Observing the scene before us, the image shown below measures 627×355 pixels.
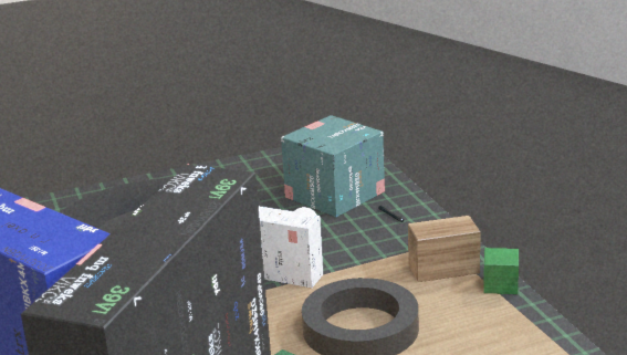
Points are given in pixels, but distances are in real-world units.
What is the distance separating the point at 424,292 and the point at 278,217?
0.555 feet

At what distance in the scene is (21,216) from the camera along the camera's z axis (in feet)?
2.250

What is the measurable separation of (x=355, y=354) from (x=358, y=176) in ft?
1.066

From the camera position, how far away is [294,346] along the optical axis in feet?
3.394

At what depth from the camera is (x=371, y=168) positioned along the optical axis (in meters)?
1.294

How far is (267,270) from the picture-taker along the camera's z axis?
114.4 centimetres

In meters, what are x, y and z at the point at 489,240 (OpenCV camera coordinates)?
(0.466, 0.167, 2.863)

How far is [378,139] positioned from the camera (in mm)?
1290

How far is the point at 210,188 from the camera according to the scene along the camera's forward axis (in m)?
0.685

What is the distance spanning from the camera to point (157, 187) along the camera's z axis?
1343mm

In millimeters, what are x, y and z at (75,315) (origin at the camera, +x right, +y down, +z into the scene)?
(-122, 71, 557)

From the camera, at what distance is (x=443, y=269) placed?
112.7 cm

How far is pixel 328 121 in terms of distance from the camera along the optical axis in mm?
1329

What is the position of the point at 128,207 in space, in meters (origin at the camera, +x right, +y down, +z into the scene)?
(-0.223, 0.036, 1.311)
